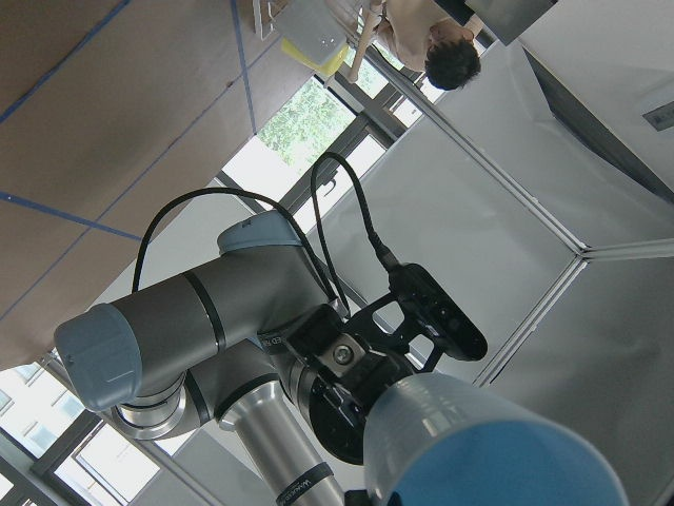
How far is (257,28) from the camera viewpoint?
0.822 m

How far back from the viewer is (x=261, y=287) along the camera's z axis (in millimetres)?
436

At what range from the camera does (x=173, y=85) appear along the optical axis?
73.6cm

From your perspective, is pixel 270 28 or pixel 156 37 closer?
pixel 156 37

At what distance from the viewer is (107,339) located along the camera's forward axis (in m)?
0.375

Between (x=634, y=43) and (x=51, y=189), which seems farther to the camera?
(x=634, y=43)

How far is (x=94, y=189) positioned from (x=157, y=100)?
0.583 ft

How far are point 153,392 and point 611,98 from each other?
2994 millimetres

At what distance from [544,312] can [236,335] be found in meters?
1.176

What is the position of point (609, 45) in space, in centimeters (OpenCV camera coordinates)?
(135.4, -104.7, 243.2)

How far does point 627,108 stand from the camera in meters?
2.676

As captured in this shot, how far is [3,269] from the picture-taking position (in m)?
0.724

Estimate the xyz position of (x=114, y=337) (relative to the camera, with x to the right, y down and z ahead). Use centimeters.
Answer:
(-17.2, 6.3, 37.6)

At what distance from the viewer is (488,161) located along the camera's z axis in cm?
137.9

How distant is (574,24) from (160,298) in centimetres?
276.6

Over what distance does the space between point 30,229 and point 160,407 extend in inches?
15.54

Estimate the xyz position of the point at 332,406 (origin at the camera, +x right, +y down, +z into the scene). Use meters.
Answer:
(-0.004, 0.118, 0.385)

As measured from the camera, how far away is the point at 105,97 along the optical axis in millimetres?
613

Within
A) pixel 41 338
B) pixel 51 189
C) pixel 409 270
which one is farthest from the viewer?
pixel 41 338

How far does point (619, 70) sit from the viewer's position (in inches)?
98.49

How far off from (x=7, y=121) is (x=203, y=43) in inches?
12.33

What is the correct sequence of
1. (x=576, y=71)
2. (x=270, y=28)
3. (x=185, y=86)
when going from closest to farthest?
(x=185, y=86) → (x=270, y=28) → (x=576, y=71)

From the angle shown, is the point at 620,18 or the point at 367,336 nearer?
the point at 367,336
